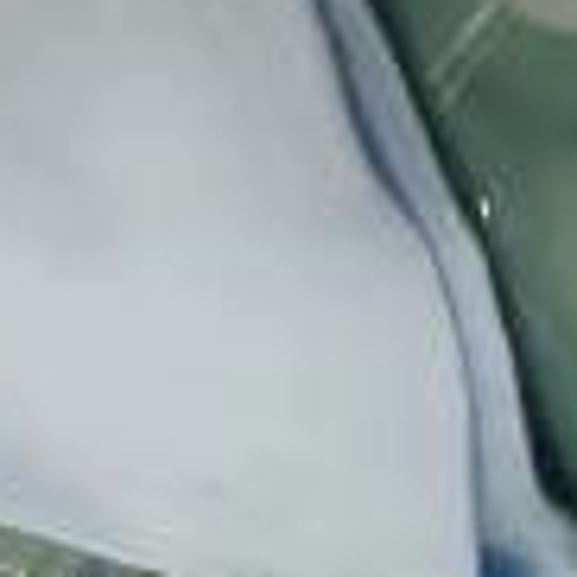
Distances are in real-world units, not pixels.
1. From pixel (231, 332), how far is pixel (161, 142)?
2.8 cm.
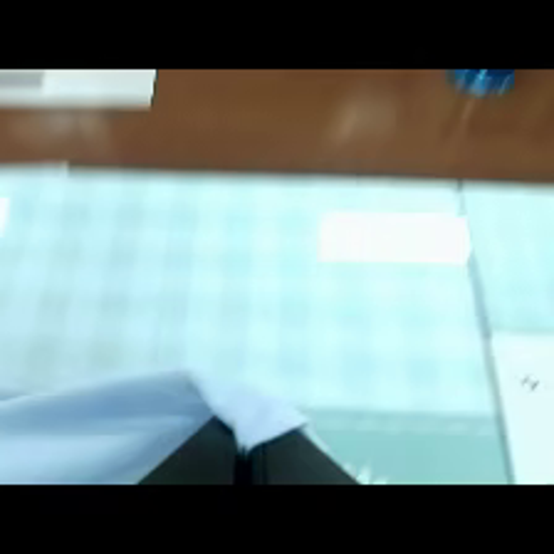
2. From pixel (520, 374), how far is pixel (382, 325)?
17.6 cm.
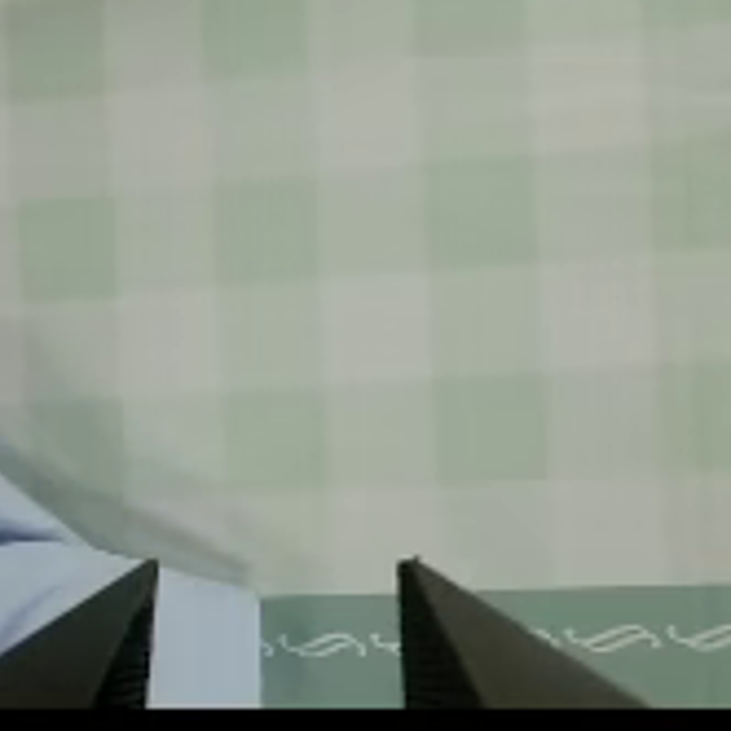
3. From pixel (653, 182), how far is pixel (675, 653)?
17.0 cm.
